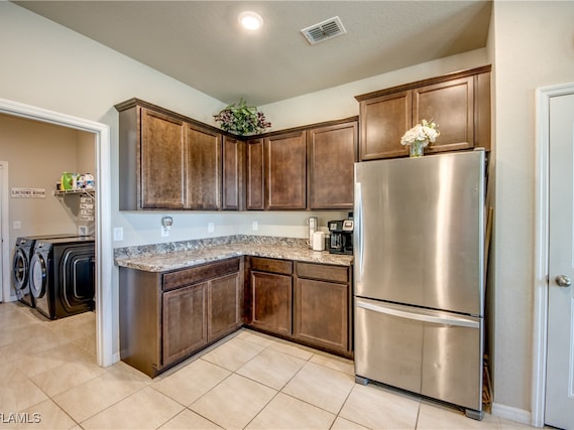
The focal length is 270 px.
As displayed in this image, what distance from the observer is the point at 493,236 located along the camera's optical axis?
69.7 inches

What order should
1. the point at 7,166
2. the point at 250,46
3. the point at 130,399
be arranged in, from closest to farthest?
1. the point at 130,399
2. the point at 250,46
3. the point at 7,166

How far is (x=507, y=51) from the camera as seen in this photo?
5.56ft

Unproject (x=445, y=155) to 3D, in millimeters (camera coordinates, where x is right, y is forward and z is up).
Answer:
(1045, 1723, 392)

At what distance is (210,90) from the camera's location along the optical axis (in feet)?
10.5

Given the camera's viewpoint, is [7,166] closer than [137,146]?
No

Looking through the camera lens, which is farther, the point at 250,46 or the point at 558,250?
the point at 250,46

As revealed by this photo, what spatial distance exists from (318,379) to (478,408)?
1.10 meters

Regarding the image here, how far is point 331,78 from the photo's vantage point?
2.90 metres

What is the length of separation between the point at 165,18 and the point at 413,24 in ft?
6.22

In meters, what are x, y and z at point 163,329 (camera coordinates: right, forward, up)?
(-0.99, 2.17, -0.93)

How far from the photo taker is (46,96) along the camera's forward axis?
2.06m

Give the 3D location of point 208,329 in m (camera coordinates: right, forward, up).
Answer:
(-0.75, 2.55, -1.09)

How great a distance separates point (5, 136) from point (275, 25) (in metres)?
4.52

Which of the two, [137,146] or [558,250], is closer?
[558,250]

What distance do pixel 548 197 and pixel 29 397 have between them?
3.78 metres

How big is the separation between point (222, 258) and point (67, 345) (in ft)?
6.00

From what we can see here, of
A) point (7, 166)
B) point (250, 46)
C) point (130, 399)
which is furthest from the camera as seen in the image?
point (7, 166)

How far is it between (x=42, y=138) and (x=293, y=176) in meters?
4.27

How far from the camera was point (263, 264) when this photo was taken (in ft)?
9.25

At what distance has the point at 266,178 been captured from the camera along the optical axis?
10.5ft

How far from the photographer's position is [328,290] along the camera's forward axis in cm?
243

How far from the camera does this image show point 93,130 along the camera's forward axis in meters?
2.29
